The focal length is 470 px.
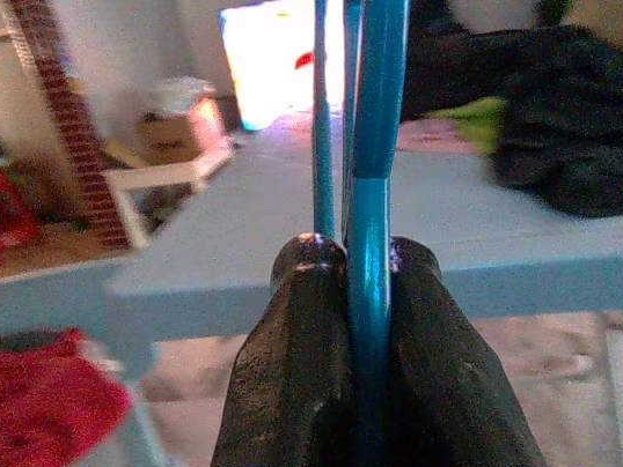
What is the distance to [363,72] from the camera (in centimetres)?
6.6

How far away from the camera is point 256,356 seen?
0.07 meters

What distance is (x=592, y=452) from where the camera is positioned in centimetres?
92.1

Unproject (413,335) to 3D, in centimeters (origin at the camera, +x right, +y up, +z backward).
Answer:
(1.4, -1.4, -6.4)

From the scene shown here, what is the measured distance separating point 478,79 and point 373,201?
0.49 metres

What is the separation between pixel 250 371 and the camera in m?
0.06

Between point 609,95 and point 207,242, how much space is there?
345 mm

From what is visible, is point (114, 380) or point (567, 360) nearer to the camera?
point (114, 380)

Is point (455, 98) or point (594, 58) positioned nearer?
point (594, 58)

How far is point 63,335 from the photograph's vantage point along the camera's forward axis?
0.61 meters

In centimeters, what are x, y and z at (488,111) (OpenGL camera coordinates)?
(18.1, 12.5, -47.6)

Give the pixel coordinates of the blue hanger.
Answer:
[371, 93]

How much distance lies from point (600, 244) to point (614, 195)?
5.2cm

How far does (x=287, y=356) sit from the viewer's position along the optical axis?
6.2 cm

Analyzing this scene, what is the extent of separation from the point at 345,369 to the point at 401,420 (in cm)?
1.0

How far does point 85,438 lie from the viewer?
44.1 cm

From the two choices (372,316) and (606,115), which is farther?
(606,115)

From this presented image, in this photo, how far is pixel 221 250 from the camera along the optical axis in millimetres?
334
